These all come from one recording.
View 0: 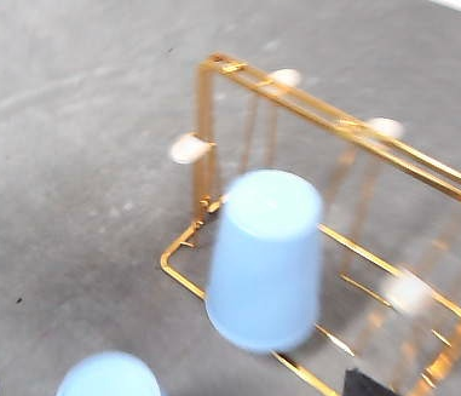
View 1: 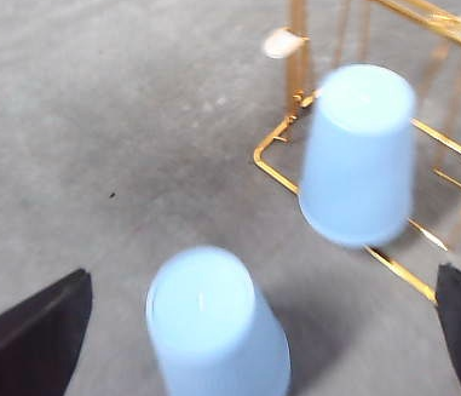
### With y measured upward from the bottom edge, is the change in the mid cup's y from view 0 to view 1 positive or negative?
Positive

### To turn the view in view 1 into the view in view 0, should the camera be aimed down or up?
Up

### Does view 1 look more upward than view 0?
No

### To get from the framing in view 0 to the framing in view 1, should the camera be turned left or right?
Left

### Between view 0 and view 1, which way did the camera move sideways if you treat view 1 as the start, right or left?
Right

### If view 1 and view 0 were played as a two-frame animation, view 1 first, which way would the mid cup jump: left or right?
Left

